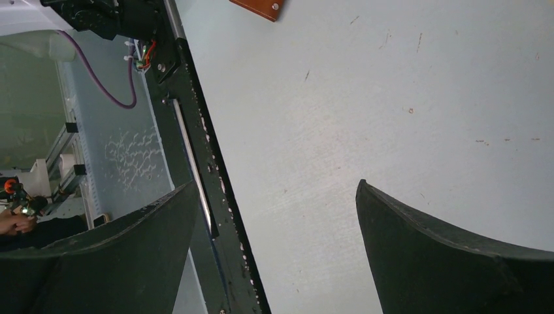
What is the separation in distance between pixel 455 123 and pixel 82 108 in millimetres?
835

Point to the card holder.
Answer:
[258,8]

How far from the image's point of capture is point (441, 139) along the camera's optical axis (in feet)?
0.760

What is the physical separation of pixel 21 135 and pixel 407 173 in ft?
5.842

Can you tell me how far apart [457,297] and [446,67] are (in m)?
0.213

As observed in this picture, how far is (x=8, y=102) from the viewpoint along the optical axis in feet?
3.973

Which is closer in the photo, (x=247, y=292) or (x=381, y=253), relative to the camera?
(x=381, y=253)

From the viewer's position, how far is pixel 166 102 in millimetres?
470

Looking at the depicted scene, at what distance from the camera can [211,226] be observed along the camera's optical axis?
42.0 centimetres

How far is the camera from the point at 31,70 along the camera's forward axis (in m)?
1.119

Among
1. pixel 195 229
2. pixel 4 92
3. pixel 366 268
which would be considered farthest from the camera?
pixel 4 92

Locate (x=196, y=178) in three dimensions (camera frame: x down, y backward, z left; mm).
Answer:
(33, -437, 128)

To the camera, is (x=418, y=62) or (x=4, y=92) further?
(x=4, y=92)

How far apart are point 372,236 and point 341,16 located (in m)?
0.236

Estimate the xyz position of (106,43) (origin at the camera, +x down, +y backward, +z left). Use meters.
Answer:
(-0.253, -0.621, 0.386)

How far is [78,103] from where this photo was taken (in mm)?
752

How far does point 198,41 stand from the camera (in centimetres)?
42.4

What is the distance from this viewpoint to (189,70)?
439 millimetres
